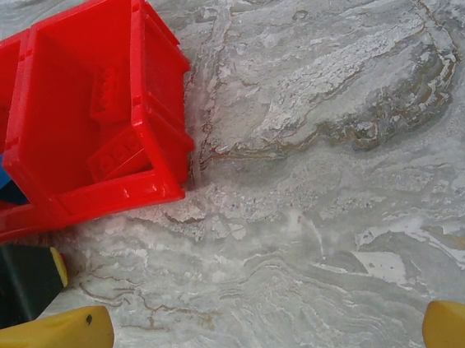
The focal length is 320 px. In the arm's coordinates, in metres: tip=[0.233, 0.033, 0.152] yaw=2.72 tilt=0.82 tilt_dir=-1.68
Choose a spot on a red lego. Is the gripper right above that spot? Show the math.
Red lego: pixel (119, 166)
Where the gripper would land: (333, 311)
Gap right in the image: about -0.171 m
Gap up in the image: about 0.124 m
Image right, in the arm's axes = (cos(yaw), sin(yaw)) = (cos(2.72), sin(2.72)) = (-0.912, 0.409)
Image up, in the arm's axes = (-sin(yaw), cos(yaw)) = (-0.409, -0.912)
Move = gap right * image right + gap up * image up = -0.171 * (-0.912, 0.409) + 0.124 * (-0.409, -0.912) = (0.105, -0.183) m
New position = tip + move = (0.233, 0.033) + (0.105, -0.183) = (0.338, -0.150) m
Distance to move = sqrt(0.105^2 + (-0.183)^2) = 0.211 m
Lined up (within 0.02 m)? 0.211 >= 0.02, so no
